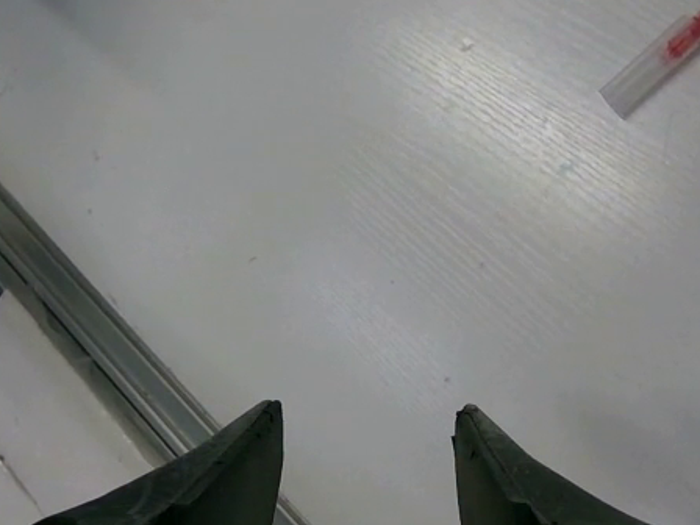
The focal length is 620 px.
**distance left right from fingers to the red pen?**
That's 5.0 inches to the right.

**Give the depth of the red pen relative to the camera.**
I'd say 9.8 inches.

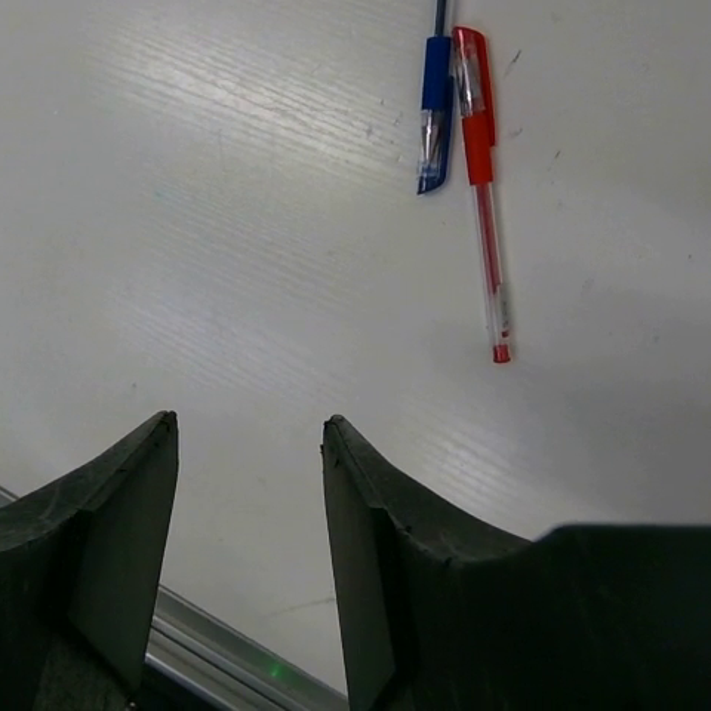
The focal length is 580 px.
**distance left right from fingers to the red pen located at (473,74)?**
That's 3.6 inches to the right.

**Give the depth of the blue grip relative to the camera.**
I'd say 9.7 inches.

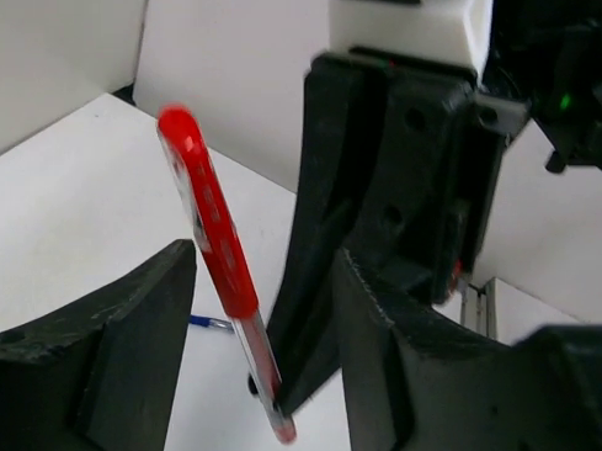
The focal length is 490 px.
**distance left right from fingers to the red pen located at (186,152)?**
That's 0.6 inches to the left.

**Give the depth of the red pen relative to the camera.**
I'd say 4.1 inches.

